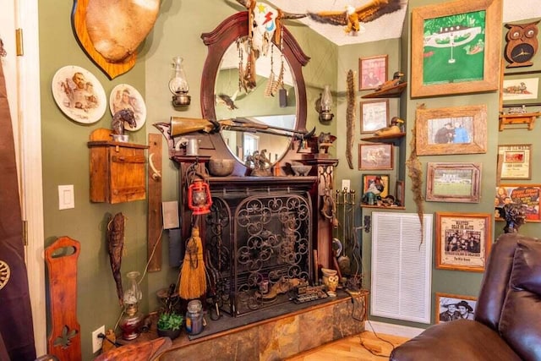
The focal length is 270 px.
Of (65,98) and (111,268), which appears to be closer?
(65,98)

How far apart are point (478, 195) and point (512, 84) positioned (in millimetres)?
1391

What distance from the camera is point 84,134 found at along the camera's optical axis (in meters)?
1.44

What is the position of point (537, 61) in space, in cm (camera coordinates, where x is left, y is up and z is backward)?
(-257, 115, -260)

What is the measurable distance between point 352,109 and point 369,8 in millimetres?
935

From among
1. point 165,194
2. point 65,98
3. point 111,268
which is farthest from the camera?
point 165,194

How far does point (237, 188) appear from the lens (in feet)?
6.86

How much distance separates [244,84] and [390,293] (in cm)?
223

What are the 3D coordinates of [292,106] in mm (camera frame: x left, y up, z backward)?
(-211, 728, -2645)

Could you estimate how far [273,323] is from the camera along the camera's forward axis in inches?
75.9

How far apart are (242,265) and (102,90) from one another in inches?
59.8

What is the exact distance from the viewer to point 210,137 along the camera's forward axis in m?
2.08

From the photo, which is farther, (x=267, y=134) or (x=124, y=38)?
(x=267, y=134)

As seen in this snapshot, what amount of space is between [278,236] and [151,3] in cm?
183

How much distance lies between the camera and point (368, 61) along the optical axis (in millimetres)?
2887

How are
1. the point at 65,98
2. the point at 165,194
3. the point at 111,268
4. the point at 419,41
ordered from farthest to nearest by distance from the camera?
the point at 419,41 > the point at 165,194 > the point at 111,268 > the point at 65,98

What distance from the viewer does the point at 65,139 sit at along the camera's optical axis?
1.35 metres

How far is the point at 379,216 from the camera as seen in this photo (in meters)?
2.45

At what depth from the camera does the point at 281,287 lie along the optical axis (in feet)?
7.24

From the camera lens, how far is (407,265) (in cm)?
238

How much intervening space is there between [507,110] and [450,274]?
5.64 feet

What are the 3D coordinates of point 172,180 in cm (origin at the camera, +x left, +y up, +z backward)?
(70, 0, -193)

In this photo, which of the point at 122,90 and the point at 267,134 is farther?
the point at 267,134
